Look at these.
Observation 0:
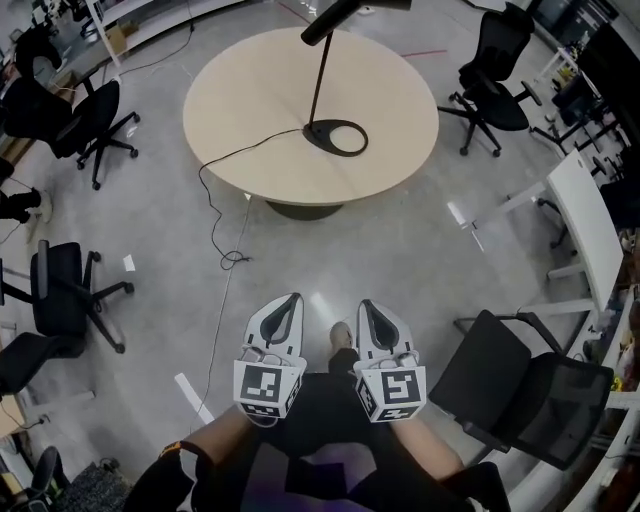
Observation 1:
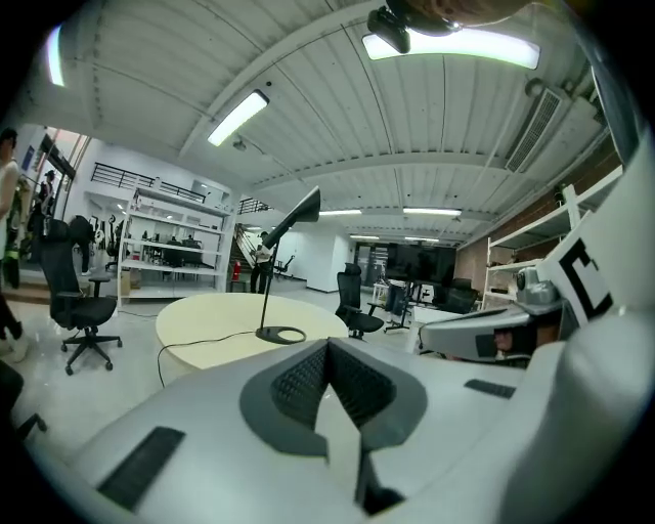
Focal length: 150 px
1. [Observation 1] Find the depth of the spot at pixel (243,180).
About 332 cm
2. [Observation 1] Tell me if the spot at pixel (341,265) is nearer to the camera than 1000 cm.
Yes
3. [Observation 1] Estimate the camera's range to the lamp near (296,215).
About 59 cm
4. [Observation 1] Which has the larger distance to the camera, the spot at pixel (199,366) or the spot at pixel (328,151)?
The spot at pixel (328,151)
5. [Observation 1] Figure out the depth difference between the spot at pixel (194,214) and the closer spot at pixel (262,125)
About 452 cm
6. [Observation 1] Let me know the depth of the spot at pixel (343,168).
About 238 cm
